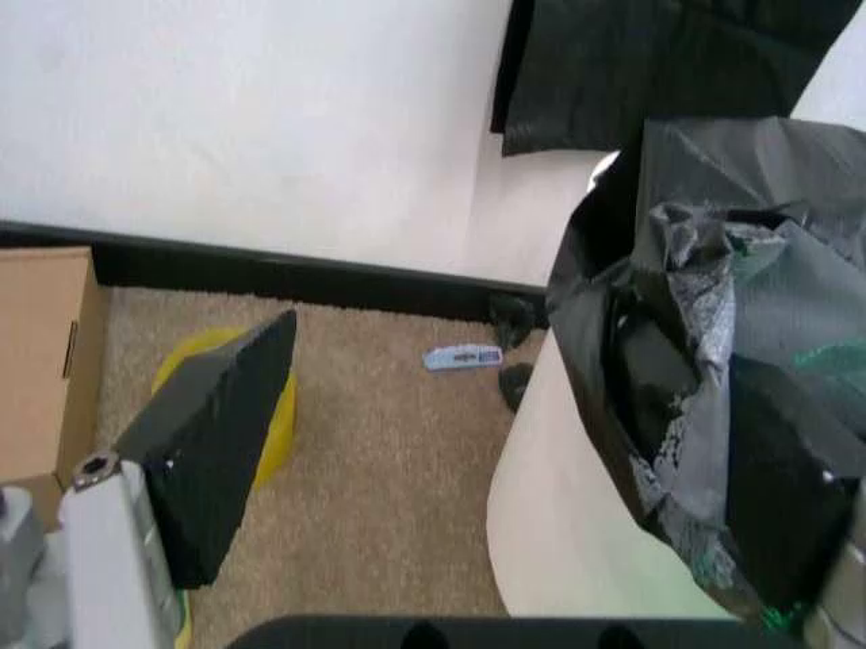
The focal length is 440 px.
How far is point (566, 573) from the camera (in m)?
0.31
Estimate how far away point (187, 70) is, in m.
0.38
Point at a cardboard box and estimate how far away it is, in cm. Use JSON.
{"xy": [52, 323], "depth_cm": 36.7}
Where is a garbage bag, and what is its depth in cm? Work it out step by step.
Location: (590, 68)
Edges: (497, 77), (809, 77)
Span in the image = 809 − 497 = 312 px
Actual span ≈ 30.5 cm
Depth = focal length × actual span ÷ span in the image = 440 × 30.5 ÷ 312 = 43.0 cm
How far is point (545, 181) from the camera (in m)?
0.49
